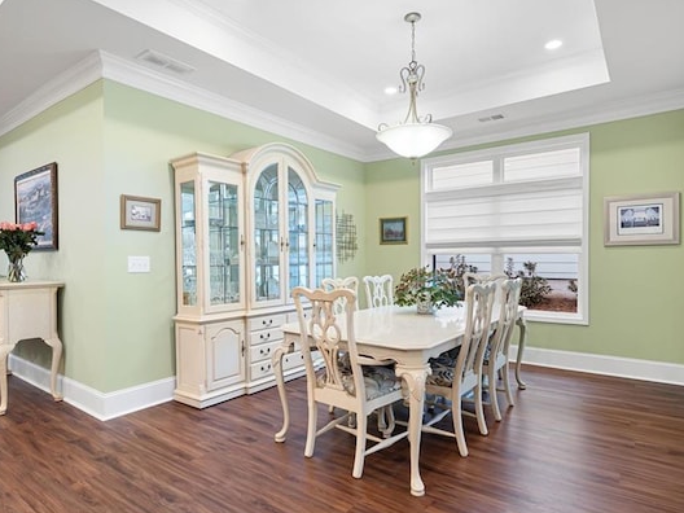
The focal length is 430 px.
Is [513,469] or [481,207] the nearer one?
[513,469]

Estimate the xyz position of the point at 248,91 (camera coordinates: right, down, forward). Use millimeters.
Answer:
(-859, -1506, 3901)

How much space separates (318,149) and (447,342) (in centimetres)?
348

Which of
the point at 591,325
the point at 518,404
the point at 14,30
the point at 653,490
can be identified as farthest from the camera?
the point at 591,325

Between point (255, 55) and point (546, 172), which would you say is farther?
point (546, 172)

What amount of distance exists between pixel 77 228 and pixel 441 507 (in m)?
3.36

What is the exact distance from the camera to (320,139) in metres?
5.32

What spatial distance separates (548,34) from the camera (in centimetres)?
355

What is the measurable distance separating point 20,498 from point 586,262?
5007mm

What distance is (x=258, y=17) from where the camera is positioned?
3.26 meters

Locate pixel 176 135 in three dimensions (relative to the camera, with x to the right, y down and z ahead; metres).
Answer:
(-1.44, -1.06, 3.71)

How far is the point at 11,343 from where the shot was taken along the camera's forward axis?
334cm

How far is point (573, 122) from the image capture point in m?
4.62

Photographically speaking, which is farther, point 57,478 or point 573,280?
point 573,280

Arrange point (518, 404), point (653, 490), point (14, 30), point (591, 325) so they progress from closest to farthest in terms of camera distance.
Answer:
point (653, 490) < point (14, 30) < point (518, 404) < point (591, 325)

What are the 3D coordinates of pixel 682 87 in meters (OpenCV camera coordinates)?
(3.08, -1.53, 3.95)

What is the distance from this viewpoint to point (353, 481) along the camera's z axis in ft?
7.56

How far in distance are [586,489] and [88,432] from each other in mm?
3131

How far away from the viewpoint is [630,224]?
431 cm

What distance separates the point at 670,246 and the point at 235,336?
13.7 ft

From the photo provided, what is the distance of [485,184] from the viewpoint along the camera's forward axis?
522 cm

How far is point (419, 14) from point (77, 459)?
379 cm

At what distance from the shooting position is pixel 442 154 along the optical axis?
5.49m
